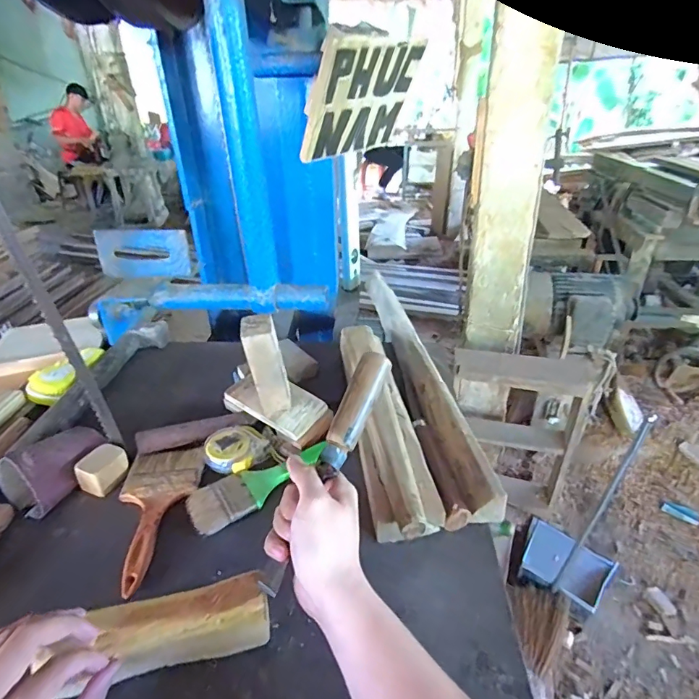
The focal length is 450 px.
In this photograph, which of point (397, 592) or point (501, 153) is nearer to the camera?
point (397, 592)

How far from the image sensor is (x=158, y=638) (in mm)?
344

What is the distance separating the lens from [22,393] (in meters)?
0.675

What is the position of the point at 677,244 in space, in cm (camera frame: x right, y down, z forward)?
(115.1, -36.9, 156.3)

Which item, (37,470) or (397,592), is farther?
(37,470)

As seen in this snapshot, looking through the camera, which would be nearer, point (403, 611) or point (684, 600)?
point (403, 611)

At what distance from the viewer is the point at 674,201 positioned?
60.40 inches

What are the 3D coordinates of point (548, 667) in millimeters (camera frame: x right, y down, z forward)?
(455, 729, 1021)

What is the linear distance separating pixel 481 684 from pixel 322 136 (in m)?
0.600

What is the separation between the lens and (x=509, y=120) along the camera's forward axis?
1037 millimetres

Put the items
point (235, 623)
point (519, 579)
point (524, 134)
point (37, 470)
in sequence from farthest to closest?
point (519, 579)
point (524, 134)
point (37, 470)
point (235, 623)

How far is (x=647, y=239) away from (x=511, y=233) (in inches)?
25.59

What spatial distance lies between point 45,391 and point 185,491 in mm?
319

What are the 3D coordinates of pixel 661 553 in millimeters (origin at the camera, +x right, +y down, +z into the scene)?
(931, 609, 1328)

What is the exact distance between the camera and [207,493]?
20.51 inches

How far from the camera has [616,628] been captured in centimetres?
111.2

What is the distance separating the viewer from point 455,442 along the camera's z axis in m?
0.551

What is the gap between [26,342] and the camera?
2.681ft

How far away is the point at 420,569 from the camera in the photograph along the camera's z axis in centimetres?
44.8

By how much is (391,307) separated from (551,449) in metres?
0.748

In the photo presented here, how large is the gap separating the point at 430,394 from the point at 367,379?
0.232 meters

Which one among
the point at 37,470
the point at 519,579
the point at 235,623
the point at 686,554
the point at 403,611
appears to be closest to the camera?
the point at 235,623

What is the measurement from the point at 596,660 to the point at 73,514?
3.905ft
